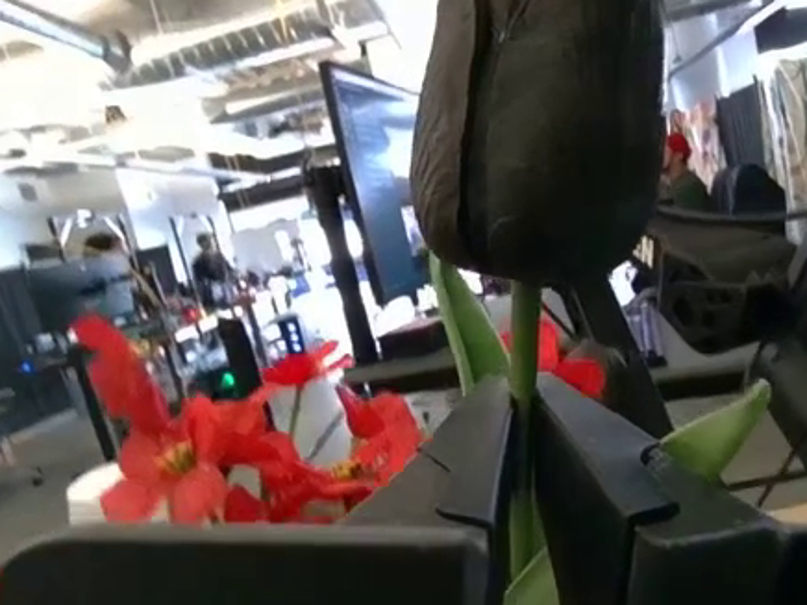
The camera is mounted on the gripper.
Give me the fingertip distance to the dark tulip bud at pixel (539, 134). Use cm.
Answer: 5.2
